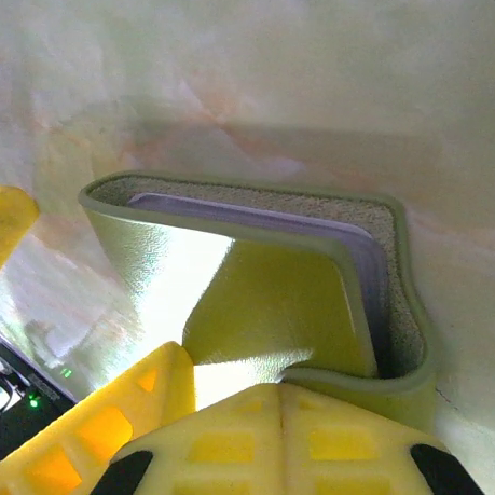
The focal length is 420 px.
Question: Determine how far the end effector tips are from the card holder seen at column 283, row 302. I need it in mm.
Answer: 31 millimeters.

